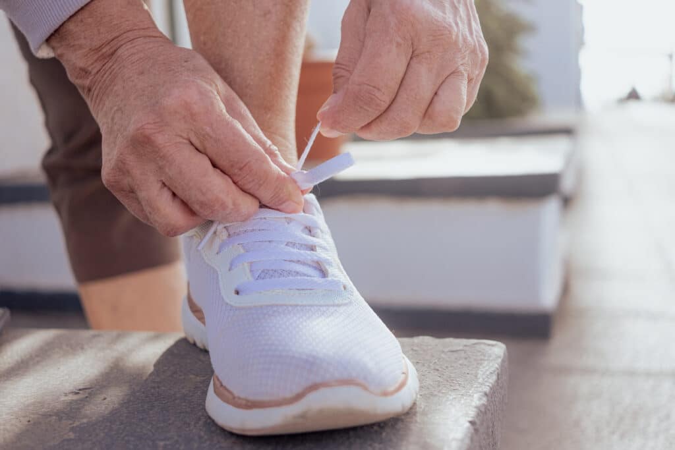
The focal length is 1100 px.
[INFO] depth to the rubber sole: 541 millimeters
[INFO] the white sneaker span across: 97 millimeters
[INFO] the white sneaker camera depth: 573 millimeters
